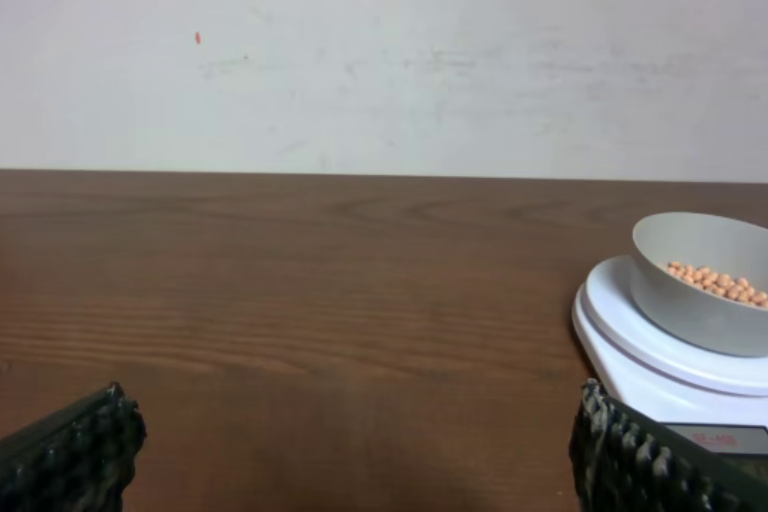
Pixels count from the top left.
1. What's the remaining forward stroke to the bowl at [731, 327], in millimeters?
151 millimeters
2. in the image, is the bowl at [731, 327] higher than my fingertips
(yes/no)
yes
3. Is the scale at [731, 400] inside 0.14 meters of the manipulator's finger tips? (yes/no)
no
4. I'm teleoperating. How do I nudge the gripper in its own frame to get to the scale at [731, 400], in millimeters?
right 224 millimeters; down 126 millimeters; forward 139 millimeters
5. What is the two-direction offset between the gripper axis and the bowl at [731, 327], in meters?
right 0.217 meters; down 0.083 meters
